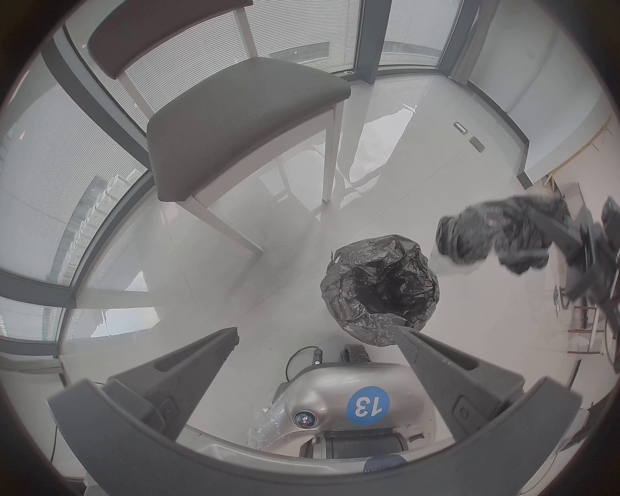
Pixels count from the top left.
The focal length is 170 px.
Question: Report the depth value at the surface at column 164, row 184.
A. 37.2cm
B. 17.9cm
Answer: B. 17.9cm

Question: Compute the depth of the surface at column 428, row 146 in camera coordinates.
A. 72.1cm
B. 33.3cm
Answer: A. 72.1cm

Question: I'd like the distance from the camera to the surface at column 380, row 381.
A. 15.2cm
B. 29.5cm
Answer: B. 29.5cm

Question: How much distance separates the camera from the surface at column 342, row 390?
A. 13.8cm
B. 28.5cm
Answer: B. 28.5cm

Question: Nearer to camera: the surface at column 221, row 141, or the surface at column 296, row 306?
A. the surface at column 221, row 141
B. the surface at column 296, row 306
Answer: A. the surface at column 221, row 141

